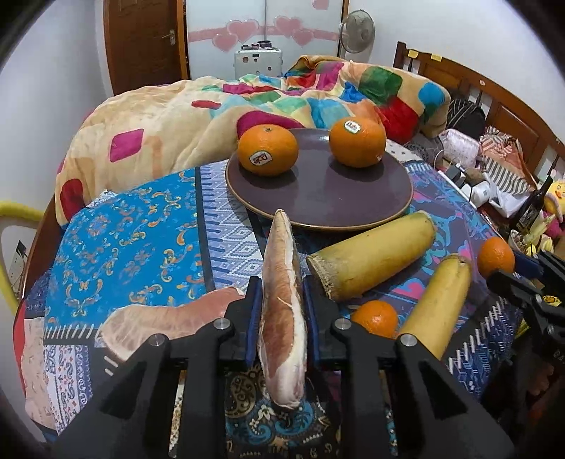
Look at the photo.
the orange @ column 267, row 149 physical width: 6.0 cm
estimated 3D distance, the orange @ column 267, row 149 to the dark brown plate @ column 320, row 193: 6.5 cm
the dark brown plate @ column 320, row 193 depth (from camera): 20.3 cm
